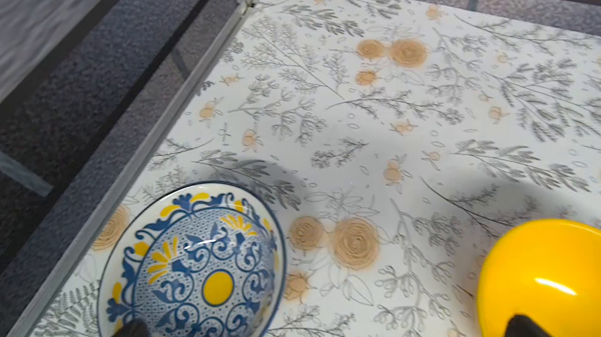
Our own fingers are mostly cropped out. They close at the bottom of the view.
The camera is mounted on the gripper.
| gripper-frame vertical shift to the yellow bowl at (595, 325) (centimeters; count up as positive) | -12.4 |
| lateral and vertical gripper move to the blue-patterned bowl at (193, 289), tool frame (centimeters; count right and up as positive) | (-9.9, -13.8) |
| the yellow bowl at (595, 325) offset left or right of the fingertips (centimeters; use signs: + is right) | 17.6 |
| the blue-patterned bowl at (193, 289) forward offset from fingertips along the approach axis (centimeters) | 13.1 |
